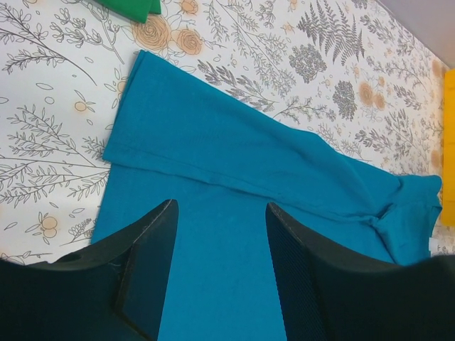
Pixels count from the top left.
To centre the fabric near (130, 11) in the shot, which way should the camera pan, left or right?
left
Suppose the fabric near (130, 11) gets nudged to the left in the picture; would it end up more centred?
no
